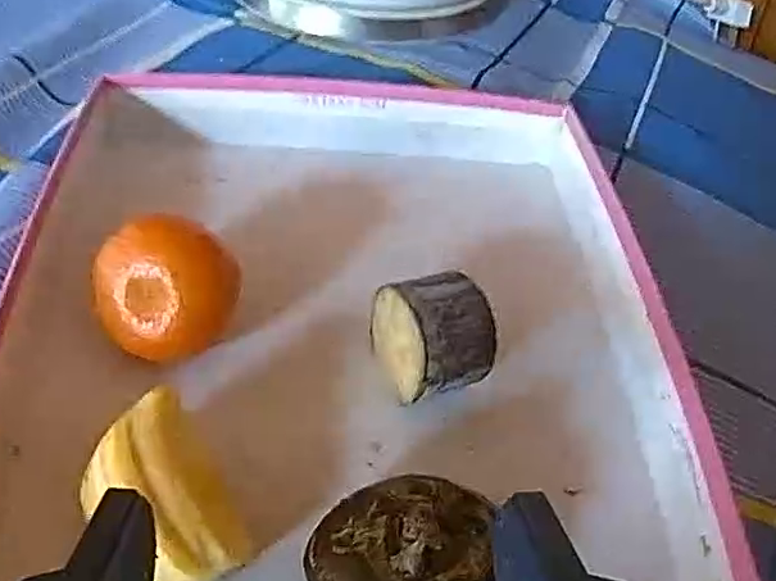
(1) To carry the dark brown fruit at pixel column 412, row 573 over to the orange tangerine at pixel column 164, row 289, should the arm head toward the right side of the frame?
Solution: no
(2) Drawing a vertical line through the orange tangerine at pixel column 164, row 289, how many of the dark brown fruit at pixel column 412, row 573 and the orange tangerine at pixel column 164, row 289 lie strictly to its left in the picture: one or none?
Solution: none
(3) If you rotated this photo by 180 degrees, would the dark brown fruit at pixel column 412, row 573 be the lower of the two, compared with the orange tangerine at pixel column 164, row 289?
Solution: no
